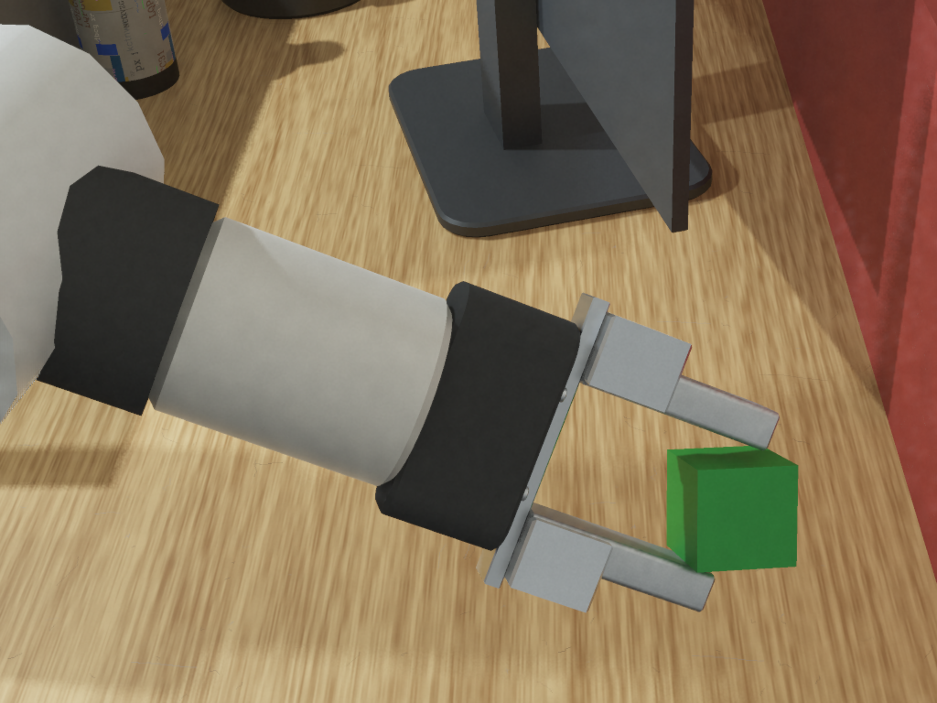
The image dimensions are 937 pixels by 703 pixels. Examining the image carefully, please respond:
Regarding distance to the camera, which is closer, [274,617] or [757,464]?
[757,464]

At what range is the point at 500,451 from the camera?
0.446 meters

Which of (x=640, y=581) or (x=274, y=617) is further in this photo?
(x=274, y=617)

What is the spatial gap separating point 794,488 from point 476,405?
11.0cm

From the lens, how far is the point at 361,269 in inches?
17.54

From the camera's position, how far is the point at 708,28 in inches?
40.79

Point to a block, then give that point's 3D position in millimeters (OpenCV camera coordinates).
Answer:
(732, 508), at (86, 51, 461)

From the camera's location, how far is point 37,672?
583mm

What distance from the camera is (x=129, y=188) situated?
1.378ft

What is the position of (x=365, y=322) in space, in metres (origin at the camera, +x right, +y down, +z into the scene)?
(-0.031, -0.009, 0.425)

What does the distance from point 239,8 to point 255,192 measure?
0.283 metres

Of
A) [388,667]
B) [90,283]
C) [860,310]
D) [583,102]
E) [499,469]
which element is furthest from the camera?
[583,102]

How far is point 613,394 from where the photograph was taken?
1.496ft

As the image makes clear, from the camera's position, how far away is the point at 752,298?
760 mm

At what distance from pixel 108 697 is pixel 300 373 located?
0.732 feet

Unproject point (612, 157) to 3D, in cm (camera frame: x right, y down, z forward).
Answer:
(8.9, -11.9, 87.3)

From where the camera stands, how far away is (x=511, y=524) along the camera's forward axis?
1.506 feet

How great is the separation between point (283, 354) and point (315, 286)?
24 millimetres
